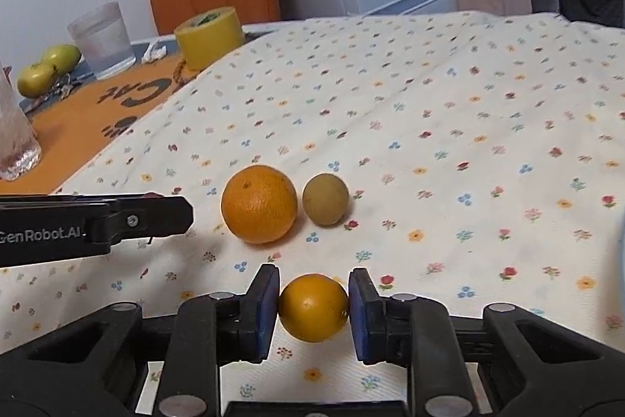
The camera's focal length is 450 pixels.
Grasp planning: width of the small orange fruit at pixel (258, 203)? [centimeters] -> 4.0
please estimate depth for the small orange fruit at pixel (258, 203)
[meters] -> 0.229
